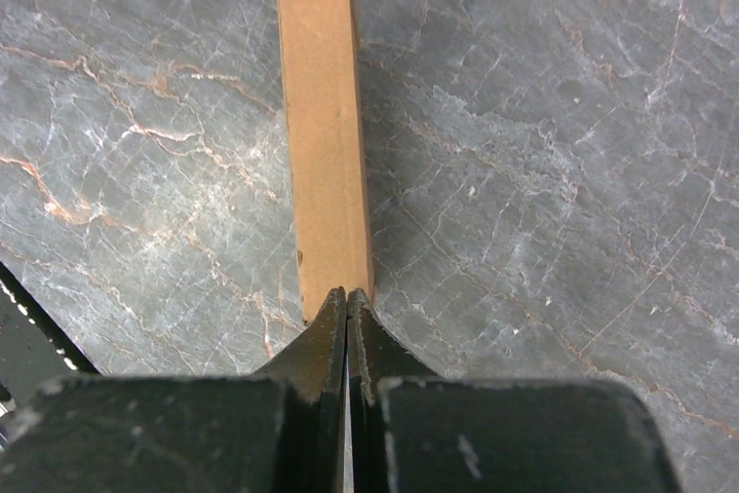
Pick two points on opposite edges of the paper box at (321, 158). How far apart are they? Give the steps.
Physical size ≈ 2.7 cm
Edge pixels: (289, 161), (362, 156)
Size in pixels = √((362 − 289)² + (161 − 156)²) = 73 px
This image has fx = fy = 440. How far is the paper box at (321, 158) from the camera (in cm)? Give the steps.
Depth = focal length × physical size / size in pixels = 440 × 2.7 / 73 = 16.3 cm
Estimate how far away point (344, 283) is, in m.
0.16
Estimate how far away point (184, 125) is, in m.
0.24
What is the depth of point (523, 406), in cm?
3.2
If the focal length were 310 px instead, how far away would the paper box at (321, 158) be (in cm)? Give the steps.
Depth = focal length × physical size / size in pixels = 310 × 2.7 / 73 = 11.5 cm
